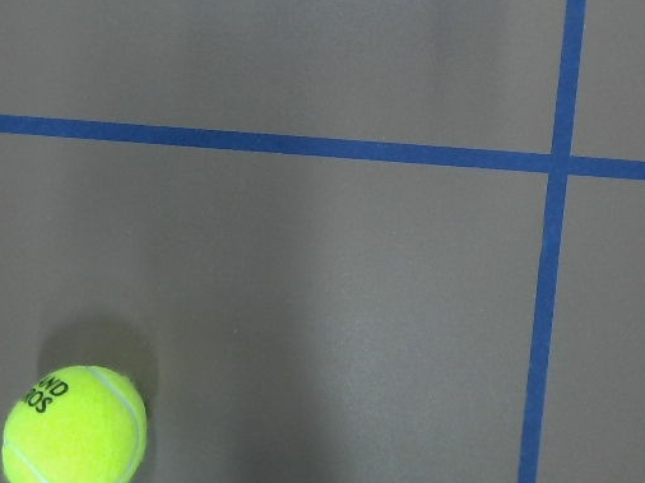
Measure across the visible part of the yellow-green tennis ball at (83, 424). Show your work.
Actual size ≈ 6.6 cm
Endpoints: (5, 424), (145, 424)
Size in the image = 145 − 5 = 140 px
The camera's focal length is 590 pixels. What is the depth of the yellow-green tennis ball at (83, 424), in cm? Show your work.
Distance from the camera = focal length × actual size / size in the image = 590 × 6.6 / 140 = 27.8 cm
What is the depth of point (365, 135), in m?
0.318
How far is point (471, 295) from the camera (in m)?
0.320
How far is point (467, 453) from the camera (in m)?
0.324
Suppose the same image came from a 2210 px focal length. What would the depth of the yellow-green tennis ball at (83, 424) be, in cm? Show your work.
Distance from the camera = focal length × actual size / size in the image = 2210 × 6.6 / 140 = 104.2 cm
